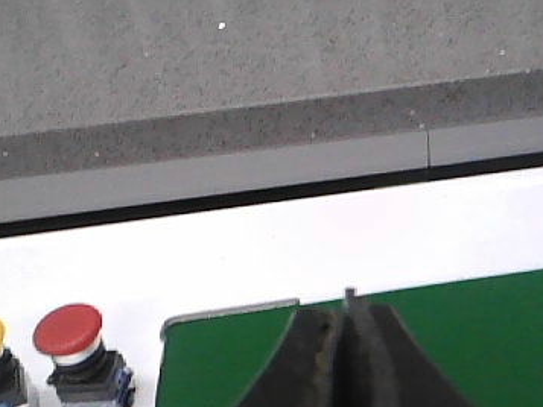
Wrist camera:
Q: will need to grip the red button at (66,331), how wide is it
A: Probably around 1.5 in.
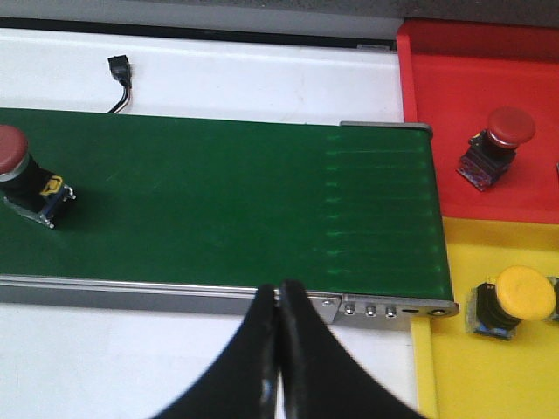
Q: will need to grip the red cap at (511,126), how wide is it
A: Probably around 1.4 in.
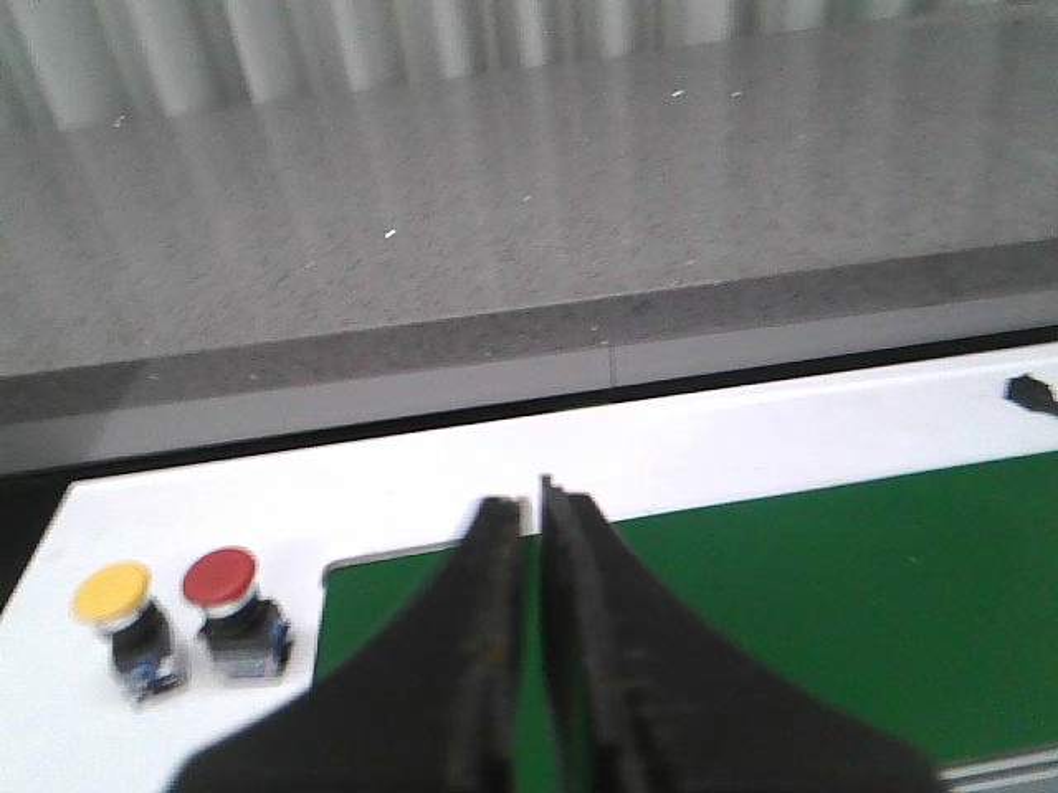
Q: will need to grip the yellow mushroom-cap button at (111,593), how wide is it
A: Probably around 1.4 in.
